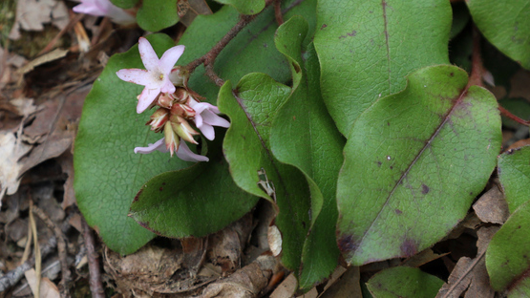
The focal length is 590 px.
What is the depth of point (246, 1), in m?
0.14
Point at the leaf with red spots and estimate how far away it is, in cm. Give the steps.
Location: (415, 165)
Opposite edges: (350, 263), (467, 77)
Apparent span = √((467 - 350)² + (263 - 77)²) = 220 px
Real span ≈ 4.7 cm
Distance from the camera = focal length × real span / apparent span = 590 × 4.7 / 220 = 12.6 cm
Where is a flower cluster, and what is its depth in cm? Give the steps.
Location: (171, 103)
Opposite edges: (139, 38), (201, 160)
Apparent span = √((201 - 139)² + (160 - 38)²) = 137 px
Real span ≈ 2.9 cm
Distance from the camera = focal length × real span / apparent span = 590 × 2.9 / 137 = 12.5 cm
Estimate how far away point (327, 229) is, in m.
0.13
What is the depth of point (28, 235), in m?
0.17
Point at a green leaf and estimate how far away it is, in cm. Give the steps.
Location: (308, 148)
Opposite edges: (295, 16), (324, 278)
Apparent span = √((324 - 295)² + (278 - 16)²) = 264 px
Real span ≈ 5.8 cm
Distance from the camera = focal length × real span / apparent span = 590 × 5.8 / 264 = 13.0 cm
